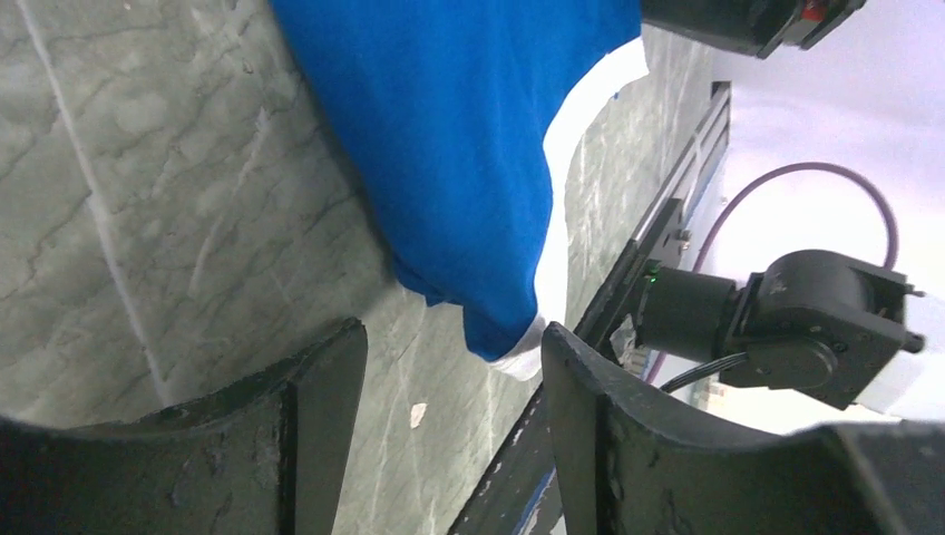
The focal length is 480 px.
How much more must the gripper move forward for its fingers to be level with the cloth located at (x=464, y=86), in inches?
1.5 inches

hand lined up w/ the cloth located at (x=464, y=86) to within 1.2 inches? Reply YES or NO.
NO

